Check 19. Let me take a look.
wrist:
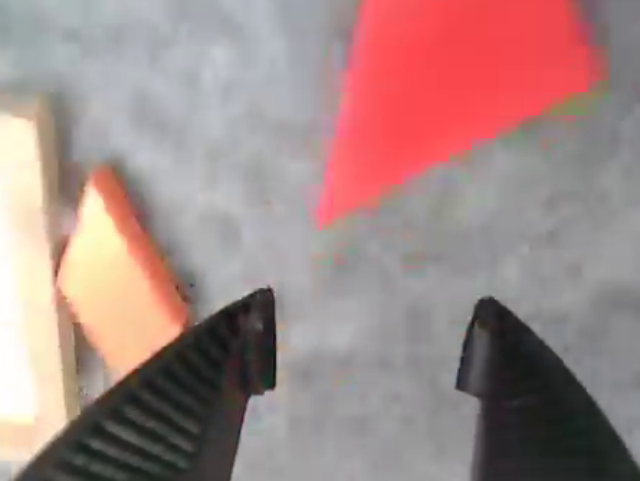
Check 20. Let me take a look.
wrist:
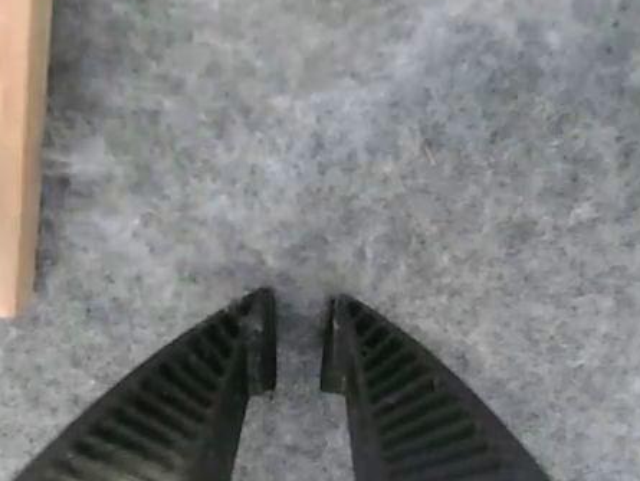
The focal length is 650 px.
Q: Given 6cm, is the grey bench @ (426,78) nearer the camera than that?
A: no
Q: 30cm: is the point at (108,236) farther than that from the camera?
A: no
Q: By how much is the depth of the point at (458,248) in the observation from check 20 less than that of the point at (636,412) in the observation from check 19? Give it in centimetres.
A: 7.2cm
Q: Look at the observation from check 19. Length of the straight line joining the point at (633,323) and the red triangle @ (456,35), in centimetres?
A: 9.1cm
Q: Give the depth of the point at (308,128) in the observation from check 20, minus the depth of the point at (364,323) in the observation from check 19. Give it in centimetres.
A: -7.3cm
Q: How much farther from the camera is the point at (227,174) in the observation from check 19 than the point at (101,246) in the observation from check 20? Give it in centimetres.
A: 4.2cm
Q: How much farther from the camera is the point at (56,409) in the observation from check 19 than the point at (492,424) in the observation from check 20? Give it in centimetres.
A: 10.8cm
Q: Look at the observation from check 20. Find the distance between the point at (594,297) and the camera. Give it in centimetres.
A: 12.4cm
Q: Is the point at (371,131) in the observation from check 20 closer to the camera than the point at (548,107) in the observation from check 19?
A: yes
